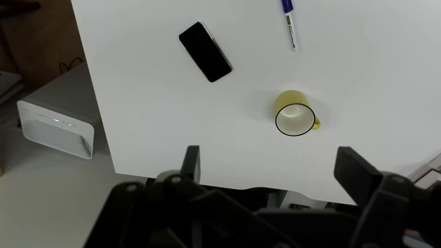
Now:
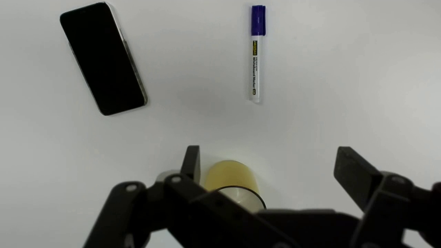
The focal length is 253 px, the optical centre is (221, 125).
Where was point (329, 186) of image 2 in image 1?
[360, 92]
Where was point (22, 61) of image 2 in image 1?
[165, 65]
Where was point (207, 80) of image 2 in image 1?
[264, 46]
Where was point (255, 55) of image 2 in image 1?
[289, 24]
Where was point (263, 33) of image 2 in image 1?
[291, 9]
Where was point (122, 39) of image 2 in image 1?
[212, 38]
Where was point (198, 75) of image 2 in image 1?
[258, 45]
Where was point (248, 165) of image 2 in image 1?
[301, 90]
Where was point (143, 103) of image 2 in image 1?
[230, 70]
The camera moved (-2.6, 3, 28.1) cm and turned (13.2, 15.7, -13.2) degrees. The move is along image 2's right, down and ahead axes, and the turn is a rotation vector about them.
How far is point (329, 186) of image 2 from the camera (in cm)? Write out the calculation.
Same point in image 1: (360, 92)
Lens distortion: small
With the camera's turn undone = (360, 92) rotated by (-13.2, -15.7, 13.2) degrees = (278, 173)
Parallax in x = 278 - 329 = -51 px
Pixels from centre = 278 - 221 = 57 px
Depth = (focal length * move right - pixels from centre * move ahead) / parallax = (253 * (-2.6) - 57 * 28.1) / (-51) = (-657.8 - 1601.7) / (-51) = -2259.5 / (-51) = 44.3 cm
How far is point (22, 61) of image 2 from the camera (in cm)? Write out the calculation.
Same point in image 1: (165, 65)
Lens distortion: small
With the camera's turn undone = (165, 65) rotated by (-13.2, -15.7, 13.2) degrees = (99, 101)
Parallax in x = 99 - 22 = 77 px
Pixels from centre = 99 - 221 = -122 px
Depth = (focal length * move right - pixels from centre * move ahead) / parallax = (253 * (-2.6) - (-122) * 28.1) / 77 = (-657.8 - (-3428.2)) / 77 = 2770.4 / 77 = 36.0 cm
